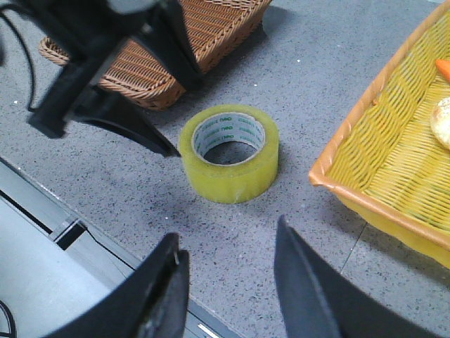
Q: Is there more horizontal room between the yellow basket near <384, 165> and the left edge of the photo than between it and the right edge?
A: yes
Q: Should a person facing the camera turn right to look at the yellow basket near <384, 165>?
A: no
